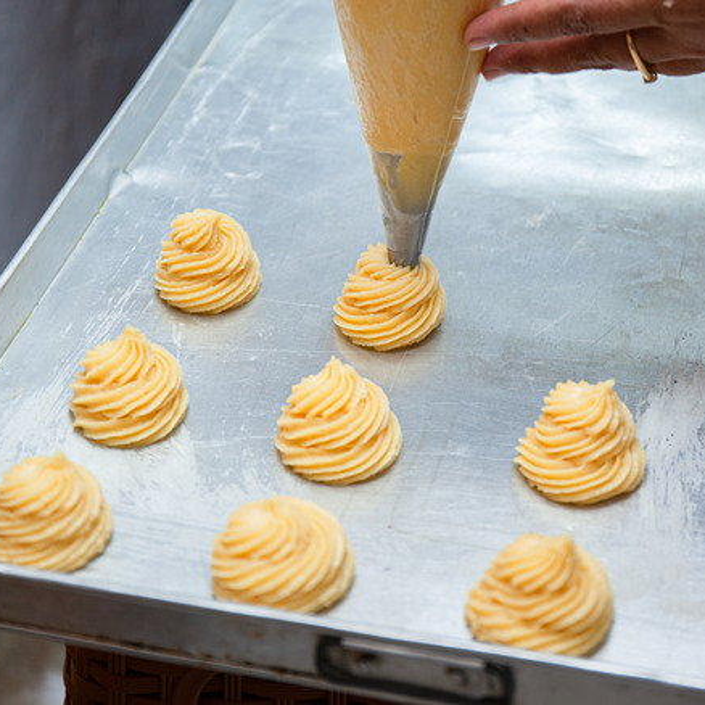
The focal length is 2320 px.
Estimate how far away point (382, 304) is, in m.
0.872
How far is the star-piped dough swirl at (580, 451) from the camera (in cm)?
81.7
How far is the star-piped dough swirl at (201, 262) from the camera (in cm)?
88.9
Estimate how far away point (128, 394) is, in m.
0.833
